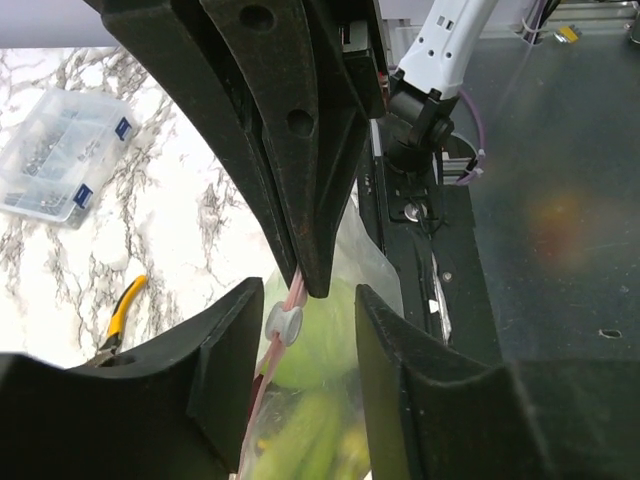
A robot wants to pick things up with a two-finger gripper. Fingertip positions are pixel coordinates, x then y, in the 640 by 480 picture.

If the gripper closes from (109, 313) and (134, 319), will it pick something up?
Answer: Yes

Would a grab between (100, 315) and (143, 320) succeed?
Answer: Yes

